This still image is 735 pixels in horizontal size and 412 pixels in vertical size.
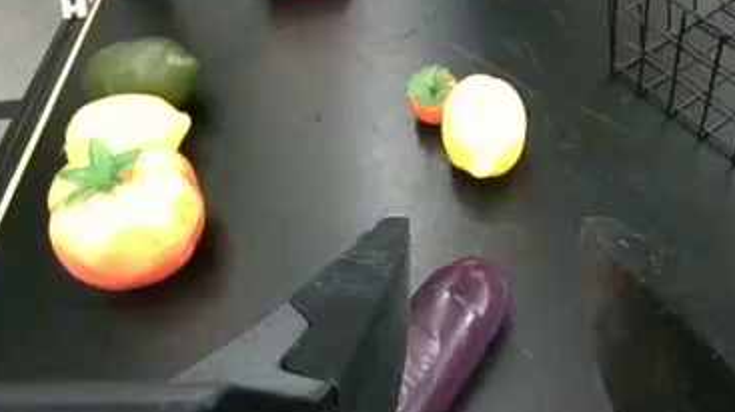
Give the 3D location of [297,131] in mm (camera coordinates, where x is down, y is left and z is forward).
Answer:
(-51, 45, 443)

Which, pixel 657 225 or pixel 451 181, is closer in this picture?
pixel 657 225

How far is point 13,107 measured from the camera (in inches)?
68.95

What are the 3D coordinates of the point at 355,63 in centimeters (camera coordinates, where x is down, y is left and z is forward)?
(-10.4, 0.8, 47.5)

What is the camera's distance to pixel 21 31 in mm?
1950

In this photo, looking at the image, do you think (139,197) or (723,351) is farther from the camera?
(139,197)

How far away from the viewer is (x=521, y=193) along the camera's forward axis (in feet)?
1.26

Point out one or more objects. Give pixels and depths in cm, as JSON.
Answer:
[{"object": "purple eggplant", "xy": [443, 357], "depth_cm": 29.4}]

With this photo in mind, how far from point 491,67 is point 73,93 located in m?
0.30

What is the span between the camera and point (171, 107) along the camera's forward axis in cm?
42.2

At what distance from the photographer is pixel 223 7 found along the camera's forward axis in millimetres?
539

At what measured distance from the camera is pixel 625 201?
1.210 feet

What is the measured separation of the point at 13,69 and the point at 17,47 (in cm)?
10.1

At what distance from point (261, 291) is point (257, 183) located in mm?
78

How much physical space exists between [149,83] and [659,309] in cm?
41.2

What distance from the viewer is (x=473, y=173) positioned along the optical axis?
0.37 meters

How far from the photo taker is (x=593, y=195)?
375 mm
